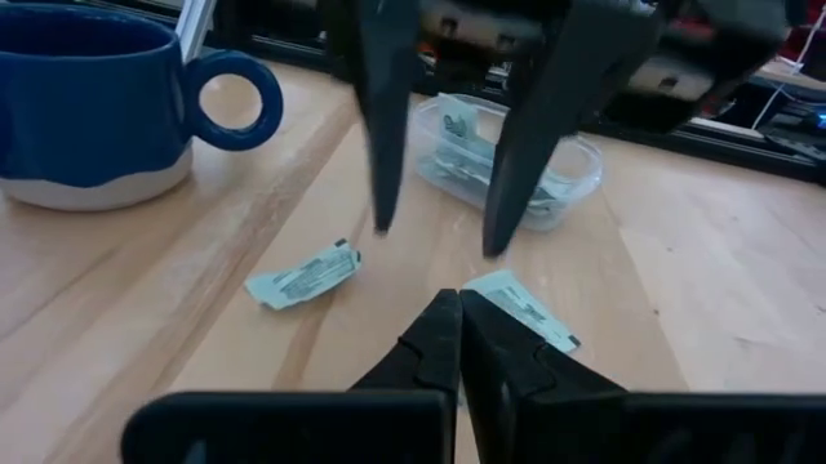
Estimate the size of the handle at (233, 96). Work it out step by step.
True size ≈ 6.3 cm
Endpoints: (233, 50), (233, 150)
Size in the image = 150 - 50 = 100 px
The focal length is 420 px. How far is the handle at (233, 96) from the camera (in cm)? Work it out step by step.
Distance = focal length × true size / size in the image = 420 × 6.3 / 100 = 26.5 cm
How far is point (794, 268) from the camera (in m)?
0.33
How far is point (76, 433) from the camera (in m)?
0.14
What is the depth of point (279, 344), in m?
0.19
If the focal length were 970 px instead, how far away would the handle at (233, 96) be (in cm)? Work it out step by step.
Distance = focal length × true size / size in the image = 970 × 6.3 / 100 = 61.1 cm
